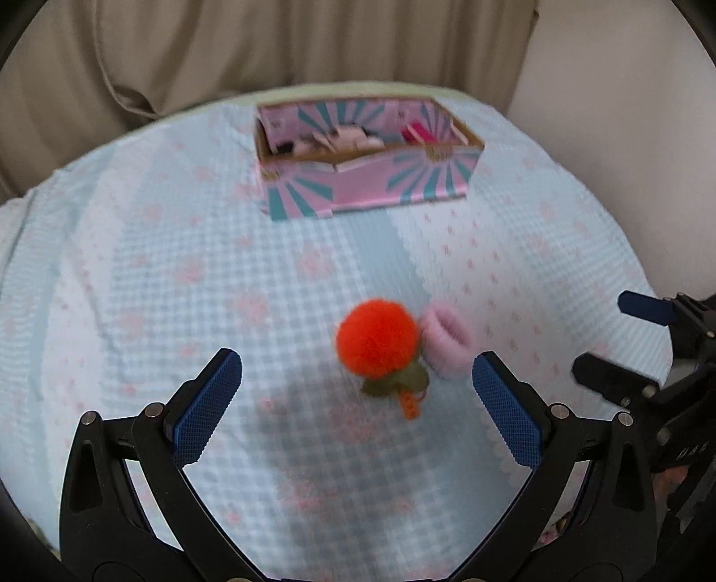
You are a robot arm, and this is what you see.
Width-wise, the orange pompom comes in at 81 mm.
